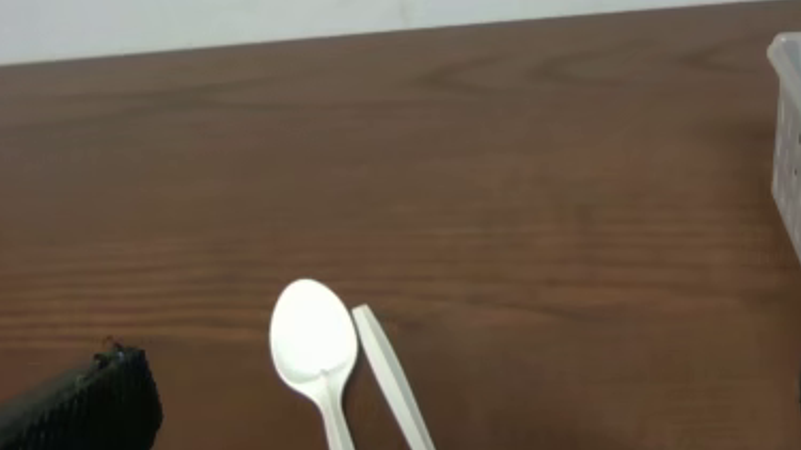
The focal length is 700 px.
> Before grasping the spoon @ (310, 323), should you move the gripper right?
Nope
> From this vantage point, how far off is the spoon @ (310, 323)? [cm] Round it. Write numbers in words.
Thirty-one centimetres
